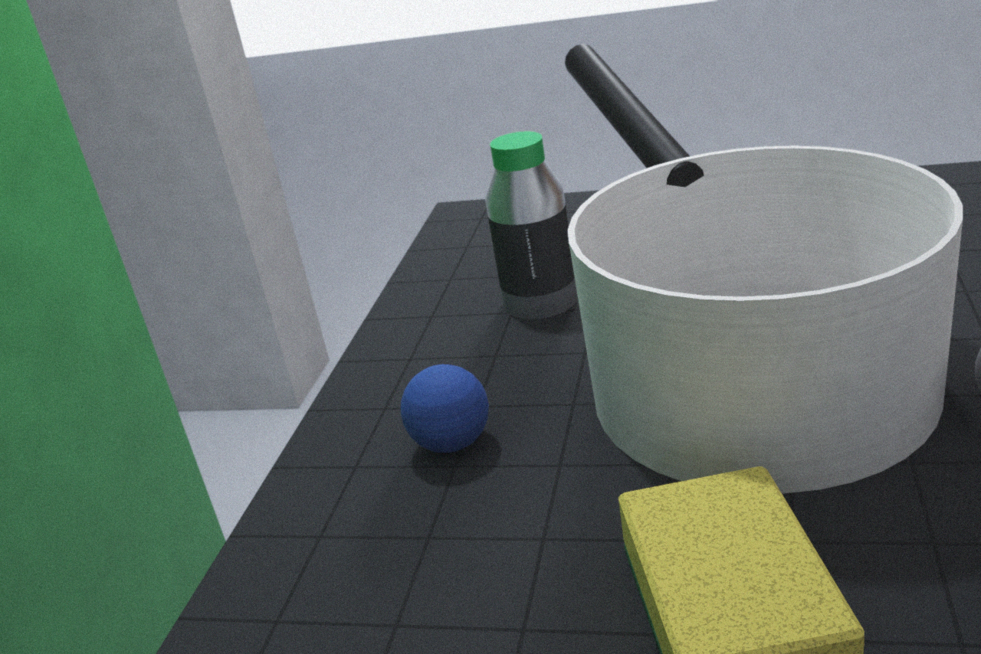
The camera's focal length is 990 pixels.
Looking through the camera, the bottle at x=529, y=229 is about 0.56 metres away.
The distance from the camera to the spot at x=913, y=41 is 3.66 metres.
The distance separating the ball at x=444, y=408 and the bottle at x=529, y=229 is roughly 0.15 metres.
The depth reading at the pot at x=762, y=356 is 0.39 metres.
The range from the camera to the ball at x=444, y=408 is 0.46 metres.
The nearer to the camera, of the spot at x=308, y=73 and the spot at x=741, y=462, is the spot at x=741, y=462.
